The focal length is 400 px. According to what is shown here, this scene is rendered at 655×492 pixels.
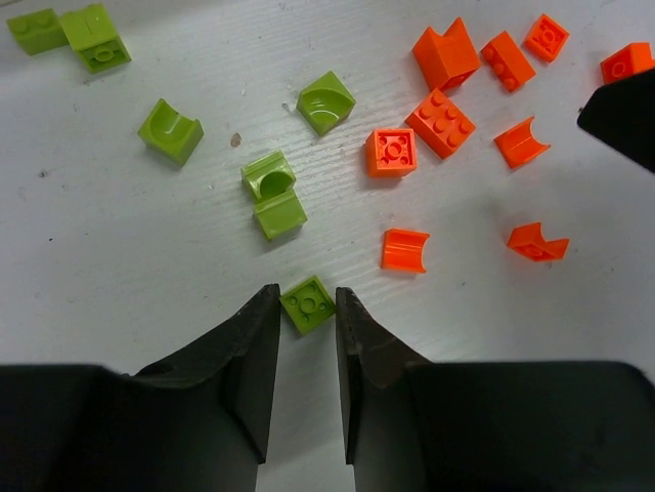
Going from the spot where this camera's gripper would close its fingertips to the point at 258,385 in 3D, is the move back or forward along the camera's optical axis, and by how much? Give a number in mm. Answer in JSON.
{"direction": "back", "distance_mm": 52}

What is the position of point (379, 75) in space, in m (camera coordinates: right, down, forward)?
(0.021, -0.075, 0.169)

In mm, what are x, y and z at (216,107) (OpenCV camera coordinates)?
(-45, -57, 156)

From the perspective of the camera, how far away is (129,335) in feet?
0.475

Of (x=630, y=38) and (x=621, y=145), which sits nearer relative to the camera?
(x=621, y=145)

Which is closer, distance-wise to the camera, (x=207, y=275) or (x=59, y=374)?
(x=59, y=374)

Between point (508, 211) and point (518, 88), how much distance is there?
57mm

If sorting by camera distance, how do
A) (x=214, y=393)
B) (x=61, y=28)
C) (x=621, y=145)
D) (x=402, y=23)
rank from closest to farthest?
(x=214, y=393) → (x=621, y=145) → (x=61, y=28) → (x=402, y=23)

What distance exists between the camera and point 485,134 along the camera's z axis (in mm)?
176

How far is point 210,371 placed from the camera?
7.2 cm

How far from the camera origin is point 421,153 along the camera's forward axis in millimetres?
170

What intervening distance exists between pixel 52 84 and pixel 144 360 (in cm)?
10.7

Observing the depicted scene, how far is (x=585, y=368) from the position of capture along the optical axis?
0.034 meters

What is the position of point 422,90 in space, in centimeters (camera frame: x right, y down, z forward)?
(4.0, -7.0, 17.2)

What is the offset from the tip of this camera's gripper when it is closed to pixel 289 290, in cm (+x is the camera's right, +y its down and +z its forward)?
(-1.0, -0.1, 0.6)

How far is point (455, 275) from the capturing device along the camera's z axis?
168 millimetres

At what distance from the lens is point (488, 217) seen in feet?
0.568

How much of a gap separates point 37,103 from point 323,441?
16.5 cm

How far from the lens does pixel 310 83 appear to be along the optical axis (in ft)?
0.537

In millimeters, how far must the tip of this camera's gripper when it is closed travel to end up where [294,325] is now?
16

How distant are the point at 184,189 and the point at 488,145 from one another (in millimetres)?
130

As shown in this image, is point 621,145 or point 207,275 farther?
point 207,275

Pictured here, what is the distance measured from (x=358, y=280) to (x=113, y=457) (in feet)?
0.415

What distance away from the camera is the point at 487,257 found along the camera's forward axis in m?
0.172

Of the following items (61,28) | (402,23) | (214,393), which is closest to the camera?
(214,393)

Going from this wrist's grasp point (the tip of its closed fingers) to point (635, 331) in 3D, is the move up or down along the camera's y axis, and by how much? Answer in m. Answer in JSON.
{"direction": "down", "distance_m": 0.020}

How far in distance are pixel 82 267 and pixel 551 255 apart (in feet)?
0.594
